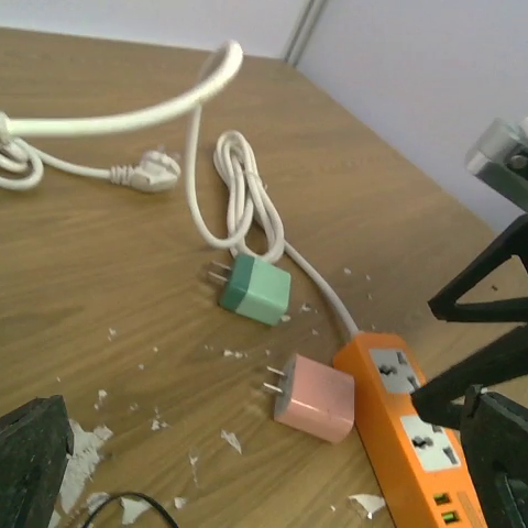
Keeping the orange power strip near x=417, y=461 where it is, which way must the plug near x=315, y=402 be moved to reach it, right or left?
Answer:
Right
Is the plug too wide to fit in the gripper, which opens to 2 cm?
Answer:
Yes
